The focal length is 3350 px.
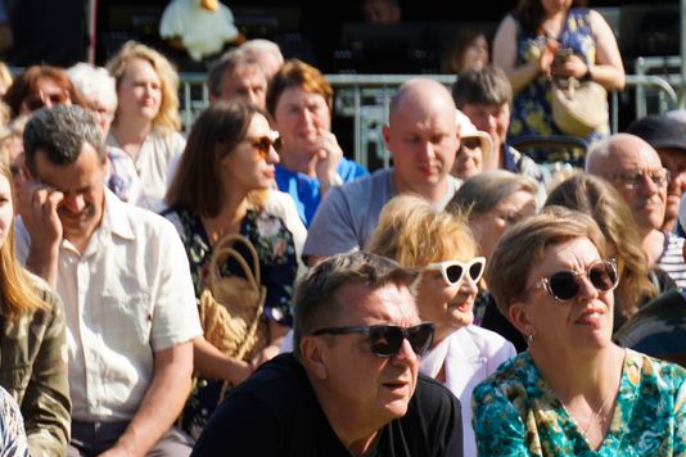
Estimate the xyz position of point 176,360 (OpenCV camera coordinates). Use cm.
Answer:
(-49, 39, 994)

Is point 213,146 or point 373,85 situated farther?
point 373,85

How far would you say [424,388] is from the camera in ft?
22.5

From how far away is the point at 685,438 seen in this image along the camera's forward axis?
23.6 ft

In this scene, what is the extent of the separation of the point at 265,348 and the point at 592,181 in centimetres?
180

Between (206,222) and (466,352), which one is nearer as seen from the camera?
(466,352)

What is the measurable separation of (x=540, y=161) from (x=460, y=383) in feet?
25.0

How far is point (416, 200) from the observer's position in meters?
9.07

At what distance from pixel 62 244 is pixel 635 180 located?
197 centimetres

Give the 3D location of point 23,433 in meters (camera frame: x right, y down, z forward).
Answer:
(-0.69, 0.44, 7.22)

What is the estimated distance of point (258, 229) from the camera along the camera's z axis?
11087 mm

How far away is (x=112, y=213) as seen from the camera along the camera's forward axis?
32.5 ft

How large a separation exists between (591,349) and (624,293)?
210cm

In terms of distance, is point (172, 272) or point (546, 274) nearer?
point (546, 274)

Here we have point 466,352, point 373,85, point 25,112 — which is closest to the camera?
point 466,352

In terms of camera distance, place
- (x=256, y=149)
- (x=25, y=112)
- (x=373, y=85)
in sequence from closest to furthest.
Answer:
(x=256, y=149) → (x=25, y=112) → (x=373, y=85)

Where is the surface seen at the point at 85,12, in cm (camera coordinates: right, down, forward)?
(-147, -124, 1911)

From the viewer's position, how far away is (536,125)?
55.5 feet

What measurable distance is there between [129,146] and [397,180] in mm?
3145

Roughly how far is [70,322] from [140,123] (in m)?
4.47

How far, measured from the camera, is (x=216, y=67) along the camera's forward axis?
47.4 ft

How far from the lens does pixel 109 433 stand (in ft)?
32.3

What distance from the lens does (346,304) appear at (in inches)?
258
